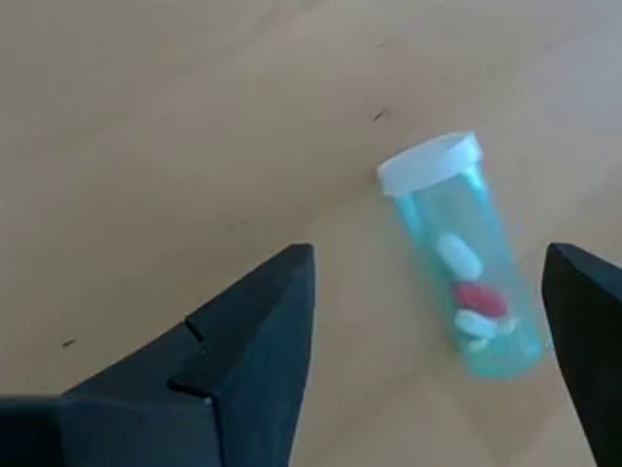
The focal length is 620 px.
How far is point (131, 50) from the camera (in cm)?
14.6
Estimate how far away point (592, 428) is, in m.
0.086
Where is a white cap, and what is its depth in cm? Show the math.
Position in the image: (437, 160)
Endpoints: (381, 182), (477, 144)
Span in pixels = √((477 − 381)² + (182 − 144)²) = 103 px
True span ≈ 2.7 cm
Distance = focal length × true span / span in pixels = 620 × 2.7 / 103 = 16.3 cm
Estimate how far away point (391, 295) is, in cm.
16.9
